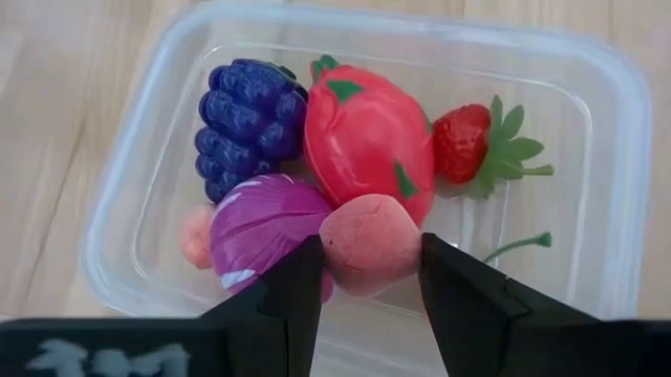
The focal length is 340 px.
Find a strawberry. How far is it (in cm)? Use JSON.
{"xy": [467, 141], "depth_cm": 12.9}
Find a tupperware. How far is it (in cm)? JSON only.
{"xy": [587, 157], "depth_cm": 14.6}
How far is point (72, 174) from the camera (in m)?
0.194
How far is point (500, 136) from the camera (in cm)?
13.3
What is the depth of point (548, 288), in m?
0.138
